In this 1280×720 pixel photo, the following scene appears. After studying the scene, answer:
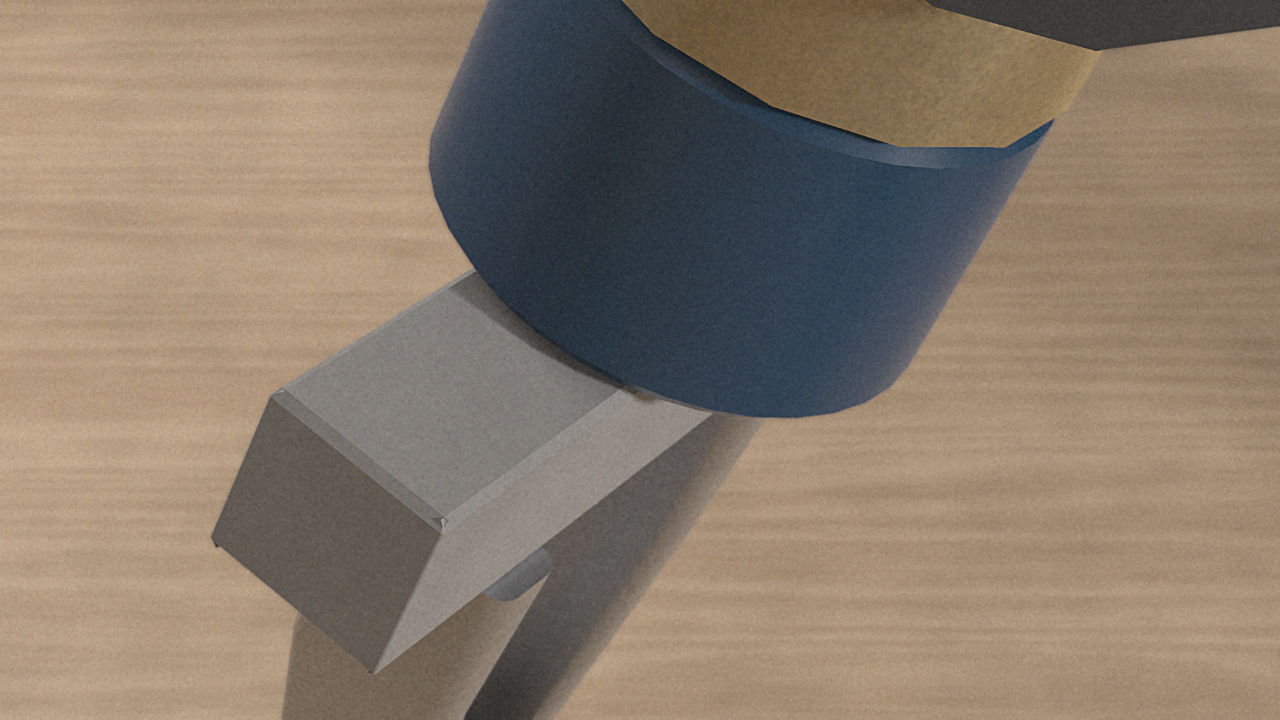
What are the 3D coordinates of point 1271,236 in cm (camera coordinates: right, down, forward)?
(14.6, -2.9, 70.8)

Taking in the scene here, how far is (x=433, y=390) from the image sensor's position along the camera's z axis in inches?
13.75

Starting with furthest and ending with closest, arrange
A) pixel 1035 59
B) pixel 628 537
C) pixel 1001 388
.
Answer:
pixel 1001 388, pixel 628 537, pixel 1035 59

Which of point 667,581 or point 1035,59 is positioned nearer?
point 1035,59

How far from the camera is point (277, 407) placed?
0.340m

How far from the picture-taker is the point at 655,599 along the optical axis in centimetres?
63.2

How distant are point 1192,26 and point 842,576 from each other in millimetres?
332

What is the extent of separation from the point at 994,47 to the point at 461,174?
70 mm

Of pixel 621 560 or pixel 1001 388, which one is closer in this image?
pixel 621 560

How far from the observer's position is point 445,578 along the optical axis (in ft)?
1.137

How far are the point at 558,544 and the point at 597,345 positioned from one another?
9.4 centimetres

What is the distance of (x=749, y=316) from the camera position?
0.352 meters

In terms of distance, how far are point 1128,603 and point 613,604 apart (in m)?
0.212

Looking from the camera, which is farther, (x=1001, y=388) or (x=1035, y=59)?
(x=1001, y=388)

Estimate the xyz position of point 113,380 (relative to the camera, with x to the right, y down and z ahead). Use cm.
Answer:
(-11.7, 0.5, 68.2)

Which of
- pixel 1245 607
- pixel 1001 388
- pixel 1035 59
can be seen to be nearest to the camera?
pixel 1035 59

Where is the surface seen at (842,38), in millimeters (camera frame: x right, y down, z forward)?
(22, -34, 327)

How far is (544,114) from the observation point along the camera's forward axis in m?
0.350

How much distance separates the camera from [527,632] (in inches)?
17.79

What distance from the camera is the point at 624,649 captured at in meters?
0.623

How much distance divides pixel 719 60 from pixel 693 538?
1.048 ft

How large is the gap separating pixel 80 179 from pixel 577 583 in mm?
320

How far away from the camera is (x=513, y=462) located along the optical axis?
34.5 cm
